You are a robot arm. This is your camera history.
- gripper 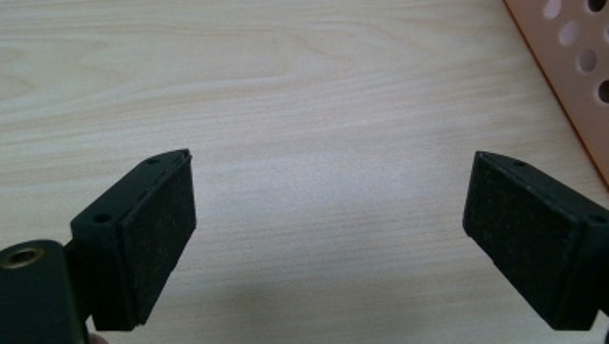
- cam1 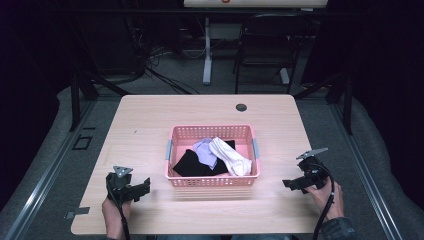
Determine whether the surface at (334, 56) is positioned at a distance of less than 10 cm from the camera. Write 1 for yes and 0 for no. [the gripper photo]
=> 0
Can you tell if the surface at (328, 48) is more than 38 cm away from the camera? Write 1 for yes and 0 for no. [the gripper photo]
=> 0
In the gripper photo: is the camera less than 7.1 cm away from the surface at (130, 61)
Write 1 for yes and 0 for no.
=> 0
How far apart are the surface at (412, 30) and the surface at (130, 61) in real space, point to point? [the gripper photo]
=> 13.9 cm.
